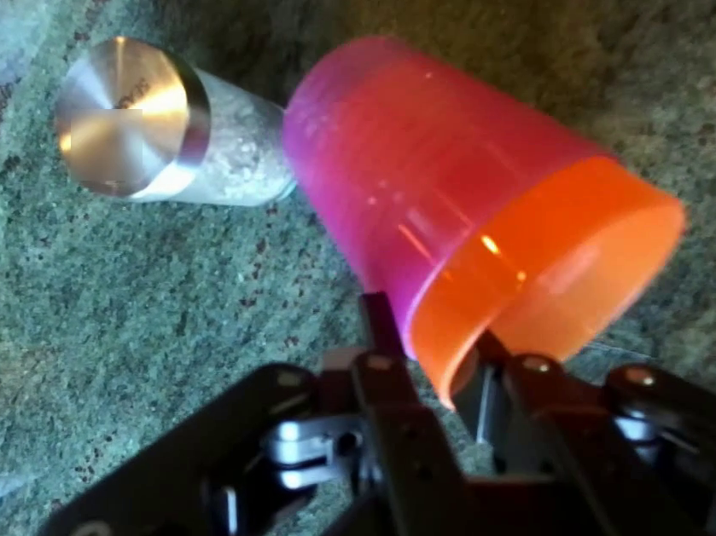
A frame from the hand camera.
checking depth order, pixel (x=676, y=101) or pixel (x=291, y=373) nearer the camera? Pixel (x=291, y=373)
Find which of pixel (x=416, y=428) and pixel (x=48, y=377) lies farther from the camera. Pixel (x=48, y=377)
Compute the depth of the silver-lidded jar in camera coordinates. (Unit: cm) Approx. 15.3 centimeters
